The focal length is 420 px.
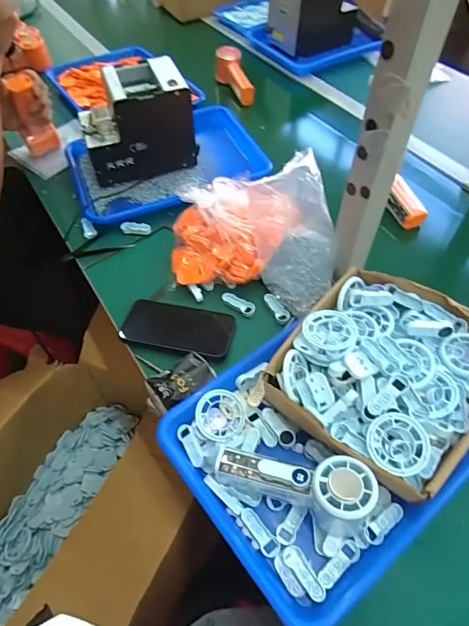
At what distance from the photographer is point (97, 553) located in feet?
1.958

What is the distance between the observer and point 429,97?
3.167 feet

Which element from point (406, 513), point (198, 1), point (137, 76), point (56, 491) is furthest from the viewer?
point (198, 1)

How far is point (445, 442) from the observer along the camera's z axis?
1.336 feet

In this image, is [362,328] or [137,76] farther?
[137,76]

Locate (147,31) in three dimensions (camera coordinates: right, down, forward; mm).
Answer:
(-344, -1114, 1667)

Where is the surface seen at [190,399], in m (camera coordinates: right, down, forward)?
(-0.052, 0.101, 0.487)

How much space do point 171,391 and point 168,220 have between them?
12.56 inches

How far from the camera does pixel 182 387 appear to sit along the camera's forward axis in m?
0.486

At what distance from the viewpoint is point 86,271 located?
65.3cm

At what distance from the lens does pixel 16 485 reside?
811mm

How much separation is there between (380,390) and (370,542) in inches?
5.81

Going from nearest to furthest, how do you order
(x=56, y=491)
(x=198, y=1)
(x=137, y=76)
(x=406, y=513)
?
1. (x=406, y=513)
2. (x=137, y=76)
3. (x=56, y=491)
4. (x=198, y=1)

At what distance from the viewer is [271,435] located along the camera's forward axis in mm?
471

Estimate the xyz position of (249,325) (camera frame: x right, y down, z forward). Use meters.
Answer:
(0.020, 0.018, 0.580)

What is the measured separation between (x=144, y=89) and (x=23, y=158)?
0.298 metres

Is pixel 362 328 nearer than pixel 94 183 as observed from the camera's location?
Yes

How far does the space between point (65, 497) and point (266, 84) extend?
1.083 metres

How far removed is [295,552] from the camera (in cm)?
40.3

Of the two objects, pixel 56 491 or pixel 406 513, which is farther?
pixel 56 491

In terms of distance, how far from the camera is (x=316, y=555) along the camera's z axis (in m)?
0.402

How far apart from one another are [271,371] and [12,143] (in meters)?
0.755

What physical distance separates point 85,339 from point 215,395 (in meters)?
0.428
